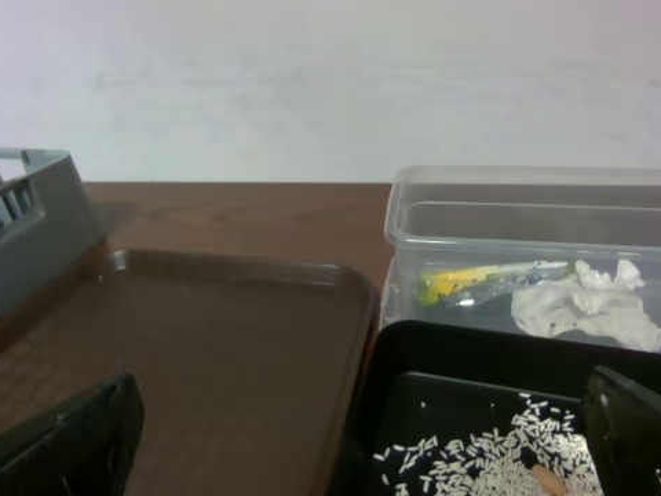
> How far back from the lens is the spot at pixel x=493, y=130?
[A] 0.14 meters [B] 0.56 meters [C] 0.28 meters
B
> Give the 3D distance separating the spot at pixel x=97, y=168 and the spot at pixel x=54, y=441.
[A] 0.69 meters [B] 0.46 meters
A
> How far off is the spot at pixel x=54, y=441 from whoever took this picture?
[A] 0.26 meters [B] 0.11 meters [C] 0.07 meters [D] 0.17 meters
C
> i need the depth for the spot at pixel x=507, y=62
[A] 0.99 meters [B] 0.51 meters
B
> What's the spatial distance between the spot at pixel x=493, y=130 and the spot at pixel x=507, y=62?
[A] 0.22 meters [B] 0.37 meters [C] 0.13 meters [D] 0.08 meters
D
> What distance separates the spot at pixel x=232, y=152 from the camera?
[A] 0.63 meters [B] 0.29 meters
A
